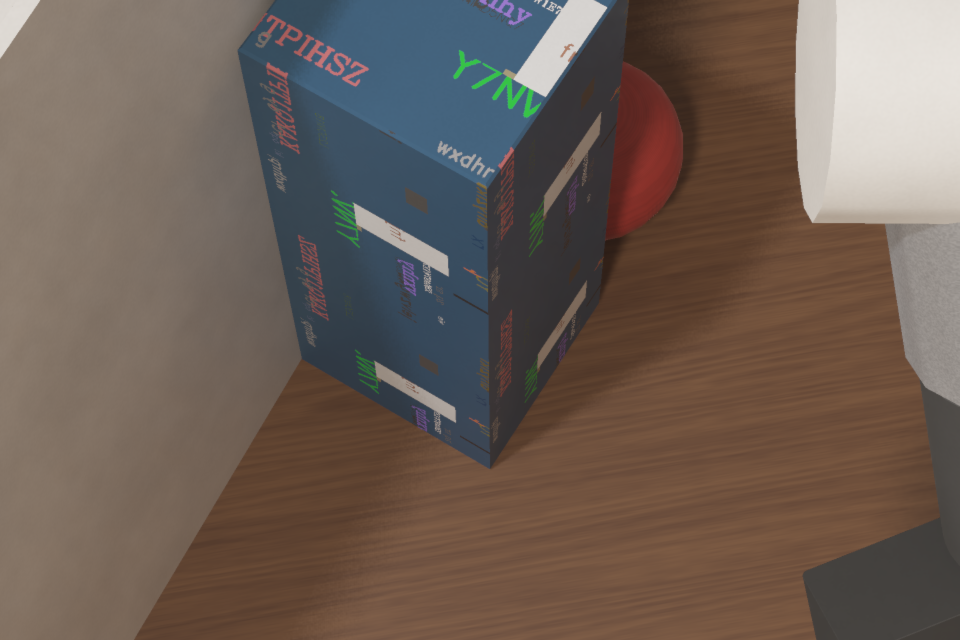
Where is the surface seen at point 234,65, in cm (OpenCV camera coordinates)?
(-6.0, -6.2, 56.9)

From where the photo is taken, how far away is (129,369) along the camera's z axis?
0.598m

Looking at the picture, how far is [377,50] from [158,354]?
108 mm

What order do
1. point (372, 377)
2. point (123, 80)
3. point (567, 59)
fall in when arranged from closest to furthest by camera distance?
point (123, 80) < point (567, 59) < point (372, 377)

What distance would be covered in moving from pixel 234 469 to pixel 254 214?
125 millimetres

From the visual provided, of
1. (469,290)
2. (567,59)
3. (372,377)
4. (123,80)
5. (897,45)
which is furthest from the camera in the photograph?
(372,377)

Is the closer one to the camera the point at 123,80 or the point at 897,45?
the point at 897,45

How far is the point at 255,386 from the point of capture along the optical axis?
71.5cm

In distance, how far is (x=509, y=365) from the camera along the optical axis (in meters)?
0.679

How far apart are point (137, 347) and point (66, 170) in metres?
0.103

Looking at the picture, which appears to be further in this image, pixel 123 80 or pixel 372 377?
pixel 372 377

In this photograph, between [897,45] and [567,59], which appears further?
[567,59]

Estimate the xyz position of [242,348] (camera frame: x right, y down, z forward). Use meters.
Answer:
(-0.070, 0.008, 0.683)

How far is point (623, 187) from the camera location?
724 millimetres

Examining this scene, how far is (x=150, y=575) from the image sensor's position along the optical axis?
70.0 centimetres

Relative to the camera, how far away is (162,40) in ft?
1.700

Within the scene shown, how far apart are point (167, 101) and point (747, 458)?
0.885ft

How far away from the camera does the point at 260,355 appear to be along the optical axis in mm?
705

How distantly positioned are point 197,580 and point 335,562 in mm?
43

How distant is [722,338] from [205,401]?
177mm

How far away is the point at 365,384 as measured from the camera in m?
0.734

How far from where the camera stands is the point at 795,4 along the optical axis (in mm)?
800

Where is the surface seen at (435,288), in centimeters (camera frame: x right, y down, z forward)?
(-1.2, -0.8, 62.6)
